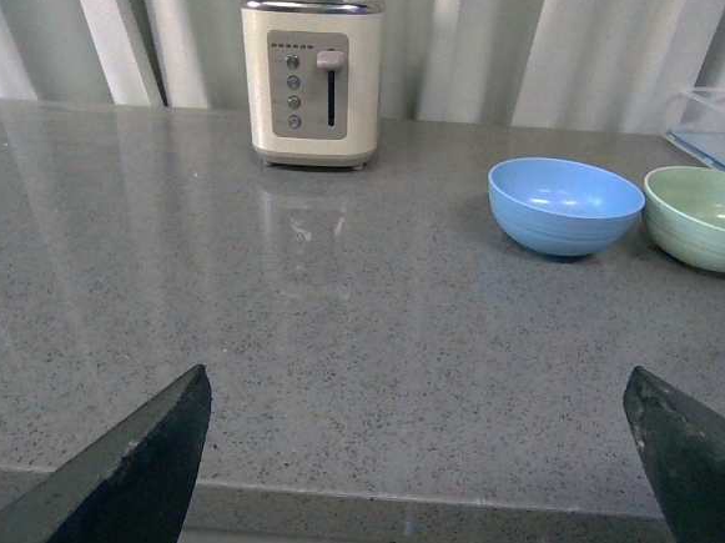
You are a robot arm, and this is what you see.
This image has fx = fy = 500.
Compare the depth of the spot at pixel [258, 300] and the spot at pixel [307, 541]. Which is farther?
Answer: the spot at pixel [258, 300]
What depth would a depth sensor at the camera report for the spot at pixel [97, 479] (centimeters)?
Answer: 6.7 centimetres
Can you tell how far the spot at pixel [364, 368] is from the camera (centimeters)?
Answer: 31.1 centimetres
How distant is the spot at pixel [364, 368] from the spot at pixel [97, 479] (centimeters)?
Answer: 24.9 centimetres
